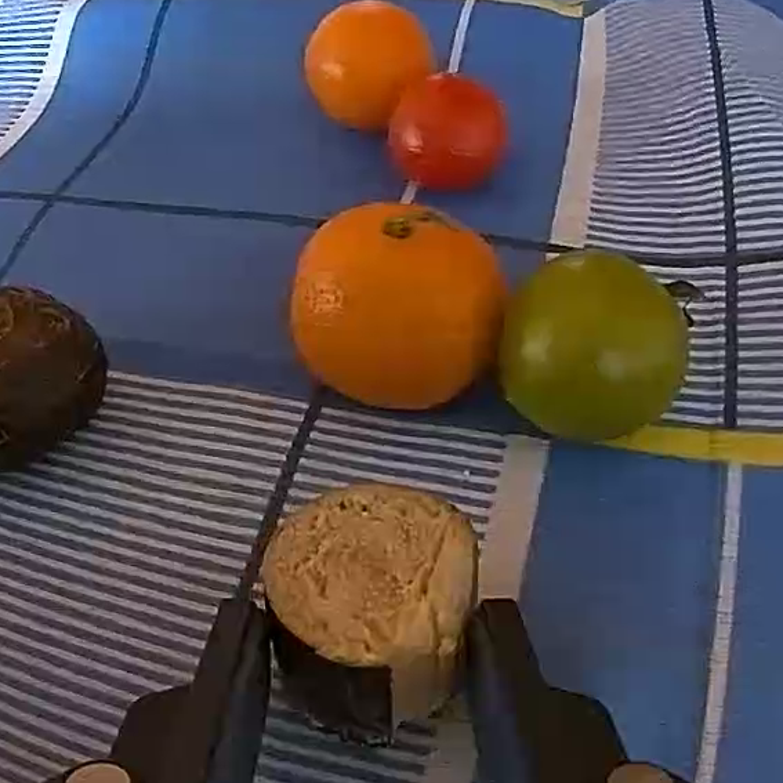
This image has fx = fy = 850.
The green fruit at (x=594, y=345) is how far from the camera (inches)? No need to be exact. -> 5 in.
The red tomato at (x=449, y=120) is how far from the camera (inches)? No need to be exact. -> 7 in.
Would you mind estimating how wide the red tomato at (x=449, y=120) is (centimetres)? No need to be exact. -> 3 cm.
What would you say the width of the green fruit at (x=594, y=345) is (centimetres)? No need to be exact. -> 3 cm.
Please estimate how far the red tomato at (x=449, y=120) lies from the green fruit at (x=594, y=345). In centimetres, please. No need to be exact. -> 8 cm.
